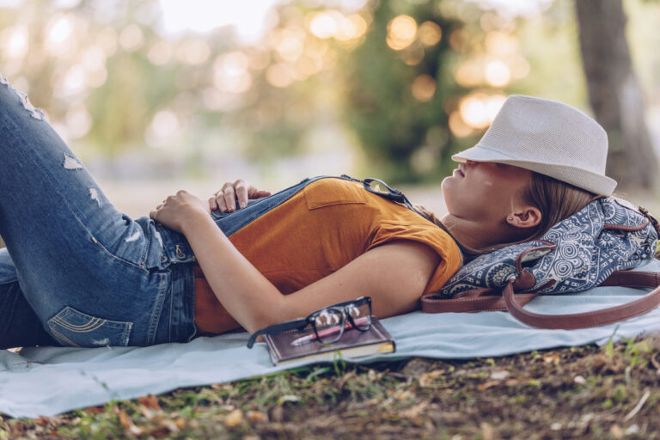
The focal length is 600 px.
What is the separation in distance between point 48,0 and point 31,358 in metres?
14.1

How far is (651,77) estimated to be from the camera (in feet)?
66.3

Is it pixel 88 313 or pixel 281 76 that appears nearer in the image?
pixel 88 313

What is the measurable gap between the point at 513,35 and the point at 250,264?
44.5ft

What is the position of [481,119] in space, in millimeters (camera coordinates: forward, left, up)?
(14305, -3623, 2412)

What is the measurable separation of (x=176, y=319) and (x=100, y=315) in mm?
316

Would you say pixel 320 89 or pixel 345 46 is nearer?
pixel 345 46

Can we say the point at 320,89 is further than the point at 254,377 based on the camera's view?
Yes

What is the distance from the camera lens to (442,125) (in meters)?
14.5

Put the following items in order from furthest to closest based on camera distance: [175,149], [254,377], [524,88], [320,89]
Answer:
[175,149]
[320,89]
[524,88]
[254,377]

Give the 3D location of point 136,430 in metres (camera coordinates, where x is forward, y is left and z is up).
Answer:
(1.91, 0.62, -0.67)

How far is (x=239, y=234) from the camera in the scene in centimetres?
269

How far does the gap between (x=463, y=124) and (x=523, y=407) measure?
42.7 ft

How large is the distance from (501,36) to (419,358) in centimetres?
1358

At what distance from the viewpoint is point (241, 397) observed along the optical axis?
7.16 ft

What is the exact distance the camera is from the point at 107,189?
2134cm

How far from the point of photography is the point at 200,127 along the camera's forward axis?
22.4 m

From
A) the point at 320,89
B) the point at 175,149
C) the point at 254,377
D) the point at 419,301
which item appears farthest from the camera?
the point at 175,149

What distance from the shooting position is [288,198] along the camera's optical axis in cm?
273

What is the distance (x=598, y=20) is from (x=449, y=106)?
5.70 m

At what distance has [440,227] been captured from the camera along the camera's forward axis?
115 inches

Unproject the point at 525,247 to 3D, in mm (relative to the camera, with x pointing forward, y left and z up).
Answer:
(2705, -883, -122)

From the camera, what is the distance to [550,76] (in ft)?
47.3
